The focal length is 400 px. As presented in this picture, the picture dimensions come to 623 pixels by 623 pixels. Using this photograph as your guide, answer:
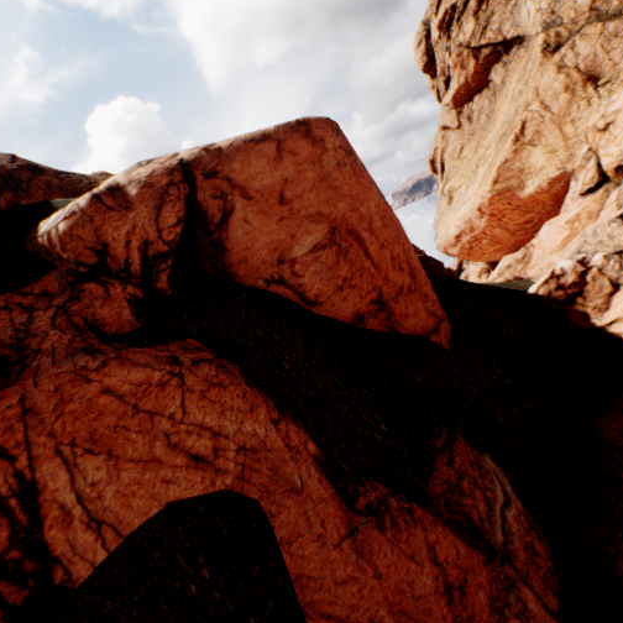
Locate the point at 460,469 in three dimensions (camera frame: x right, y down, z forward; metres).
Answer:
(2.18, 2.33, 5.96)

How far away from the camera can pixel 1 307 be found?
16.8ft

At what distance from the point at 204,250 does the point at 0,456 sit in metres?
3.97

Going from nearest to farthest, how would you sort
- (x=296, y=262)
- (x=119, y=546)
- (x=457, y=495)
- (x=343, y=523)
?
(x=119, y=546) → (x=343, y=523) → (x=457, y=495) → (x=296, y=262)

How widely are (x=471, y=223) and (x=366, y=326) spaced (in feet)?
87.9

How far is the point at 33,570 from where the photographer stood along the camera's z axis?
3738 millimetres

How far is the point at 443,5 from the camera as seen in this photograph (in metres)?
32.9

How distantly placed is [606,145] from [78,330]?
24.4 meters

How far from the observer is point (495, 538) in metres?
5.36

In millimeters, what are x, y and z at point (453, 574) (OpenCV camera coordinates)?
(1686, 3161, 4826)

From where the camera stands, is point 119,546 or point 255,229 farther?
point 255,229

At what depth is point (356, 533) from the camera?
4.85m

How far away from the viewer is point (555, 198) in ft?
86.4

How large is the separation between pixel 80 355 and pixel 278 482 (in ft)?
9.77

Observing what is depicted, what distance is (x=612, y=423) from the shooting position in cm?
775

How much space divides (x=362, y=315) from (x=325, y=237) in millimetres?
1507

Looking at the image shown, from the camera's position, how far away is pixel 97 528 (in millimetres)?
4047

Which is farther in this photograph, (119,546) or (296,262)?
(296,262)

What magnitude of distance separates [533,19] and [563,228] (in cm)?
1662

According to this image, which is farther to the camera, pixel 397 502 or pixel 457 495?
pixel 457 495

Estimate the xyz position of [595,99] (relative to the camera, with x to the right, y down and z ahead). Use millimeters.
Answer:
(16221, -12193, 24185)

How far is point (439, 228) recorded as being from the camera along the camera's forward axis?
35.1 m

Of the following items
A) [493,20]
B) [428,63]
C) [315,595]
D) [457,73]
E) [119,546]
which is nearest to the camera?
[119,546]
